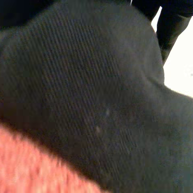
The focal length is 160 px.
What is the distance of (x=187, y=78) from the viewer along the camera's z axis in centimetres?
47.3

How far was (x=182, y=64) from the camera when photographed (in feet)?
1.585

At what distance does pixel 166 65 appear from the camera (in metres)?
0.487

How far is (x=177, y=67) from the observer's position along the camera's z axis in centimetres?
48.3
